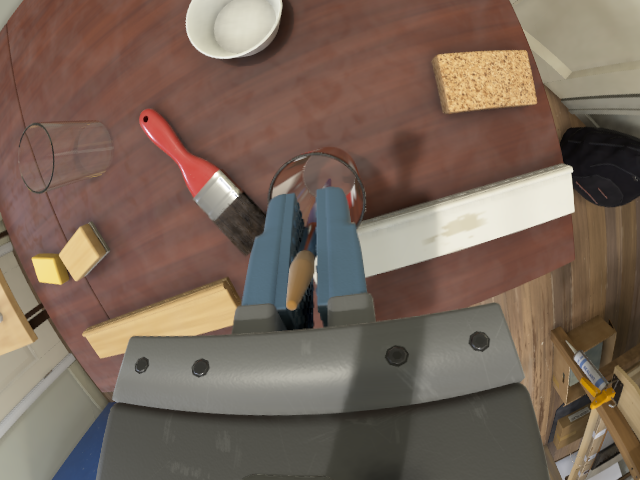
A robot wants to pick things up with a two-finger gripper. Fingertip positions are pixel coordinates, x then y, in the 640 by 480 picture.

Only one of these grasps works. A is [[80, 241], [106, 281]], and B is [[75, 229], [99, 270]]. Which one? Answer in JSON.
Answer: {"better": "B", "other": "finger_hits_object"}

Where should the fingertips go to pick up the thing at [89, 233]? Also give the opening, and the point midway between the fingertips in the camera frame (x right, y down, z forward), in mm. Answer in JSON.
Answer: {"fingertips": [[74, 230], [100, 270]], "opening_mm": 77, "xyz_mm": [-363, 17, 401]}

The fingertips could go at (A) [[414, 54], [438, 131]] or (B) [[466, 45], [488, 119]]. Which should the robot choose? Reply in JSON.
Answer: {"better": "B", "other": "slips"}

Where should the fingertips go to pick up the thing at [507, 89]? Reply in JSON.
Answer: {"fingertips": [[474, 46], [489, 118]]}

